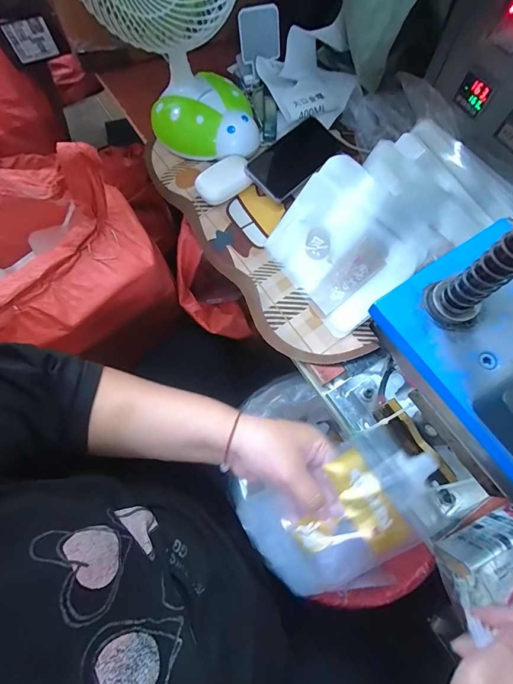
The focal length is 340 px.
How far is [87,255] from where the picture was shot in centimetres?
45.4

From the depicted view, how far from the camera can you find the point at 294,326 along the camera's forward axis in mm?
466

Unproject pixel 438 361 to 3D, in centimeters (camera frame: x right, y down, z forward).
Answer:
(11.1, 1.2, 21.0)

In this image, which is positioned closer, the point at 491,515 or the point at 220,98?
the point at 491,515

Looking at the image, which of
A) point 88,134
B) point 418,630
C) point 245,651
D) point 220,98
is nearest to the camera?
point 245,651

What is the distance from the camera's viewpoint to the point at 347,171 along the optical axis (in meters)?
0.43

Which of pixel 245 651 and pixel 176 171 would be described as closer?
pixel 245 651

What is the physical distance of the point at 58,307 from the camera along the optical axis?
17.64 inches

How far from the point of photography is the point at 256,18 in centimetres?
53.5

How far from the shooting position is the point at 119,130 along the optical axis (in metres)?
1.23

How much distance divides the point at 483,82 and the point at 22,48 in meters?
0.75

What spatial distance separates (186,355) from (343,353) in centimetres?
51.9

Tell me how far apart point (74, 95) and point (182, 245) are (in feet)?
3.78

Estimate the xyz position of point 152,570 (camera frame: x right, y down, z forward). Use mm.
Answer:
(-87, 192, 287)

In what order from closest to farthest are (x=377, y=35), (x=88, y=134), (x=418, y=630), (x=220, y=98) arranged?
1. (x=377, y=35)
2. (x=418, y=630)
3. (x=220, y=98)
4. (x=88, y=134)

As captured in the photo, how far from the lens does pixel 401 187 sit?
1.406 ft

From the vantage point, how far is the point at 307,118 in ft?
1.79

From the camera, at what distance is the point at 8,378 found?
0.31m

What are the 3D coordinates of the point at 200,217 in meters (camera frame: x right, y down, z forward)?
(-0.086, -0.191, 0.527)

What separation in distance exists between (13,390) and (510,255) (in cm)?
37.8

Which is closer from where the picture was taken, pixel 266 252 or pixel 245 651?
pixel 245 651

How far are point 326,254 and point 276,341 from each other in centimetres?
13.6

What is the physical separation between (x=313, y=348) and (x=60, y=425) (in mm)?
301
